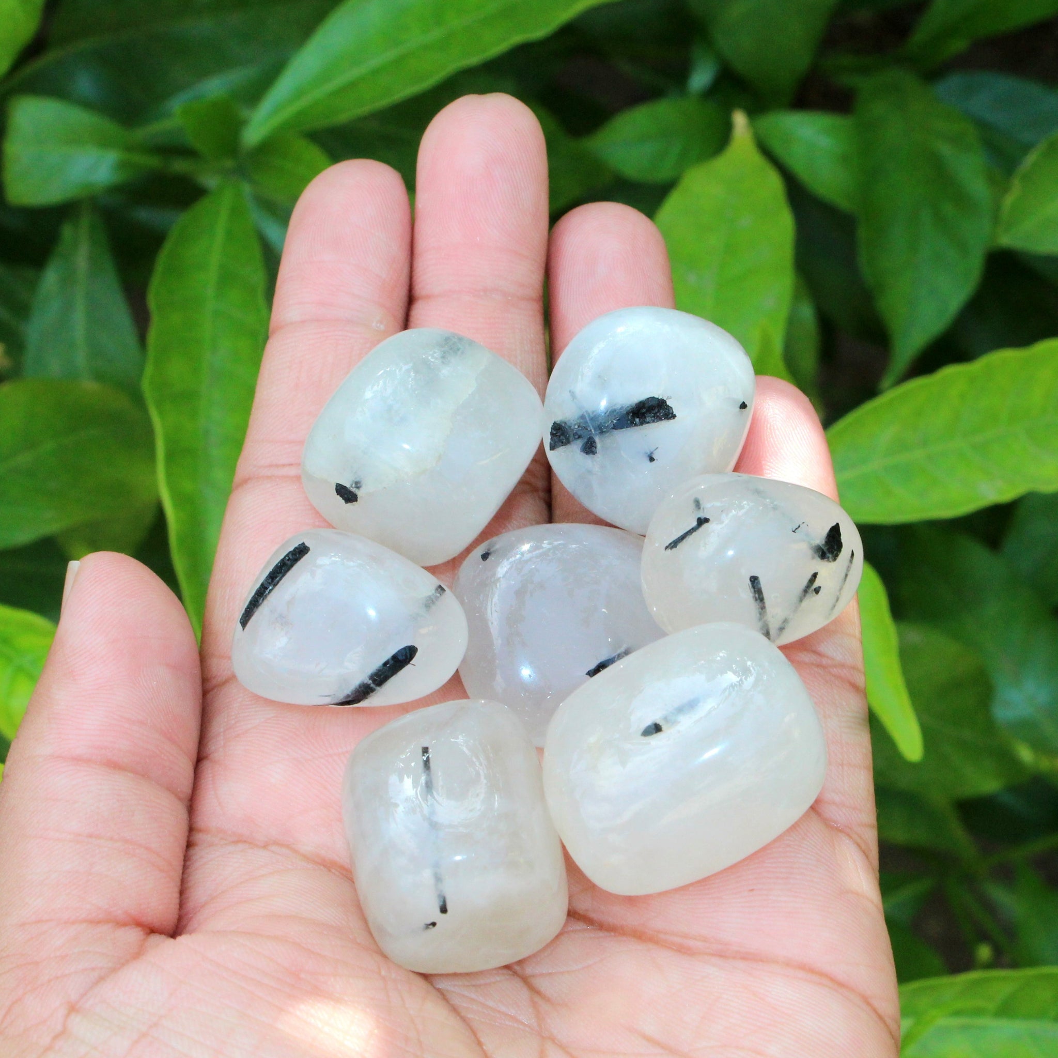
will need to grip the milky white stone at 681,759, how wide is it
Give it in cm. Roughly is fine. 3 cm.
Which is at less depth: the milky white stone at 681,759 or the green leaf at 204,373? The milky white stone.
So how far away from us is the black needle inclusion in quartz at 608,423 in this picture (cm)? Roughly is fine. 23 cm.
